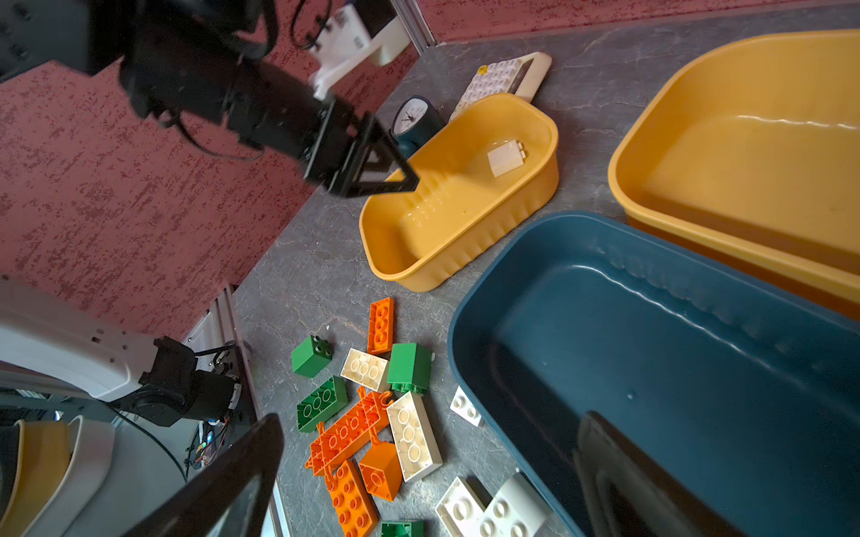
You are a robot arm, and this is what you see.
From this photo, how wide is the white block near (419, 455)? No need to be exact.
4 cm.

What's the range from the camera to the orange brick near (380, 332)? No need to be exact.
37 cm.

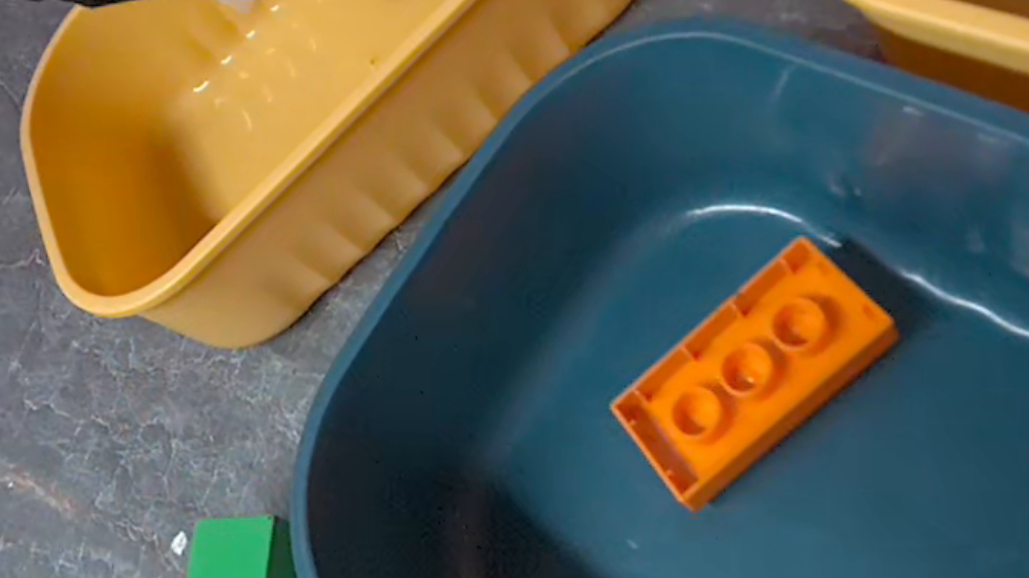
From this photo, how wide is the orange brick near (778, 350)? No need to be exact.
3 cm.

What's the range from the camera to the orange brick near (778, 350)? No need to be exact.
26 cm.

